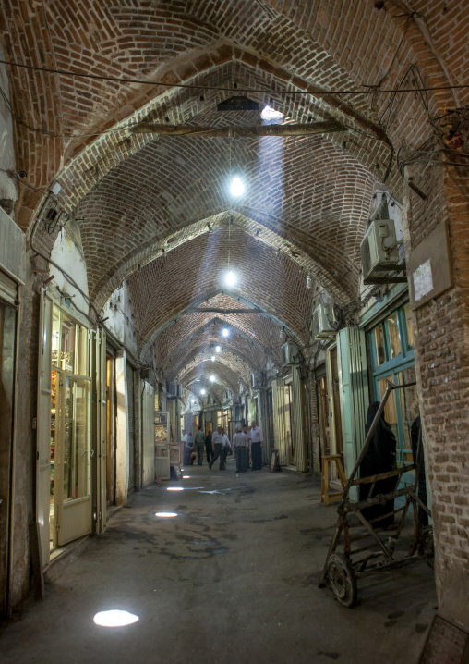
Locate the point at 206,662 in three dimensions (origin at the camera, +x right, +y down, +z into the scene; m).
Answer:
(-0.18, 2.13, 3.20)

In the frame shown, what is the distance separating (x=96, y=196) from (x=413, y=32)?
507 centimetres

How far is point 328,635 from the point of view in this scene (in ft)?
11.5

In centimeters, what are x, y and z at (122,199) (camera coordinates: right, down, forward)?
(-182, -215, 802)

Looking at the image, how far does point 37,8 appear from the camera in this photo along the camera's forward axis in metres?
4.65

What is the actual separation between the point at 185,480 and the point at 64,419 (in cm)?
957

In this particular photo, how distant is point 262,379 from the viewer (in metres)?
20.7

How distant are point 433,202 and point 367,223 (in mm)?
4324

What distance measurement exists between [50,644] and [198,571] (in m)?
1.99

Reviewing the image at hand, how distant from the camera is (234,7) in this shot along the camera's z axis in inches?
204

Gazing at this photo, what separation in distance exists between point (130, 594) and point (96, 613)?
522 mm

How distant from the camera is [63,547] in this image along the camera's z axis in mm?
5855

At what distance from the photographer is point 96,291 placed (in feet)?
26.3

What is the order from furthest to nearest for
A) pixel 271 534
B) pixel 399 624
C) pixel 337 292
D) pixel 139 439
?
1. pixel 139 439
2. pixel 337 292
3. pixel 271 534
4. pixel 399 624

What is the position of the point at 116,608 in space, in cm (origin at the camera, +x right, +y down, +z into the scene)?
(-100, 235, 420)

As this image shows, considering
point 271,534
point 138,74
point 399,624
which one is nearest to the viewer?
point 399,624

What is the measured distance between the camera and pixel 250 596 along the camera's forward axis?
4.39m

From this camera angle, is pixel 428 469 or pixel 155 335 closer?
pixel 428 469

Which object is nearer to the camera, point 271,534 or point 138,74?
point 138,74

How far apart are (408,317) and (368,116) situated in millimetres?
2914

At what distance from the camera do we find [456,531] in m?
3.70

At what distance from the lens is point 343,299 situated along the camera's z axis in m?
9.59

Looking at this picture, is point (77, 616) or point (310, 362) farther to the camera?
point (310, 362)
